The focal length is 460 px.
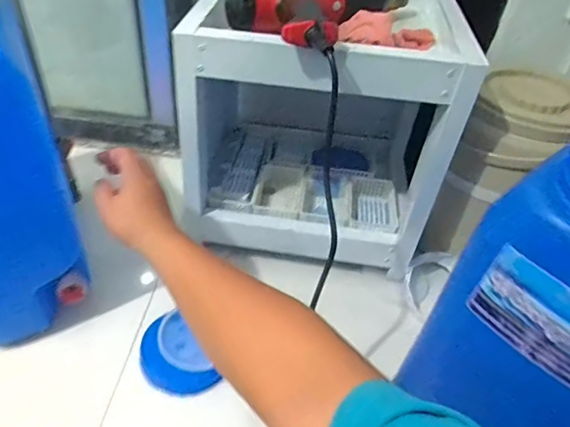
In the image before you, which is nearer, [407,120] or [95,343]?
[95,343]

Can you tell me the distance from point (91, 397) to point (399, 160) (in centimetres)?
63.6

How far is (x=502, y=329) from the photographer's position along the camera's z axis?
35.8cm

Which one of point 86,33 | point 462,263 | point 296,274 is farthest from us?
point 86,33

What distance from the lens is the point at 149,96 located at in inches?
35.24

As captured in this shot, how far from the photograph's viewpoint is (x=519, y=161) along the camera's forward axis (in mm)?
610

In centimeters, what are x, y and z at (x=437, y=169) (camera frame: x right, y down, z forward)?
(19.8, -5.7, 62.3)

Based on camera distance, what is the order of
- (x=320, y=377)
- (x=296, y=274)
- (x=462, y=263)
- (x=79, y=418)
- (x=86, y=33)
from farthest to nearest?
(x=86, y=33) → (x=296, y=274) → (x=79, y=418) → (x=462, y=263) → (x=320, y=377)

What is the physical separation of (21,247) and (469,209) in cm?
60.6

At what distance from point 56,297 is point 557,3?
0.858 meters

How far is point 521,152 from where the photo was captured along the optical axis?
0.607 m

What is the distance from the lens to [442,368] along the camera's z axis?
44.8cm

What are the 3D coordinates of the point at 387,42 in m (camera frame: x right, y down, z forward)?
(0.116, -0.194, 0.545)

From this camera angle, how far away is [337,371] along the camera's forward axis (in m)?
0.348

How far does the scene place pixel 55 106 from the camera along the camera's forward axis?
939 millimetres

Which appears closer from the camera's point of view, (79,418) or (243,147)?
(79,418)

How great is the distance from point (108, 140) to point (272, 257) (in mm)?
506

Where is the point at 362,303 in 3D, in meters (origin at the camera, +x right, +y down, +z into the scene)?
(0.121, 0.141, 0.731)

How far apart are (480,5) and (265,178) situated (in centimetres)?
45.8

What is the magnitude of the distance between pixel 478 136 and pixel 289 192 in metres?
0.303

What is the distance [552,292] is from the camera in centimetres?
31.8

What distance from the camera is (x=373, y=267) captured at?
0.730 meters

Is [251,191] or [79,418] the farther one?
[251,191]
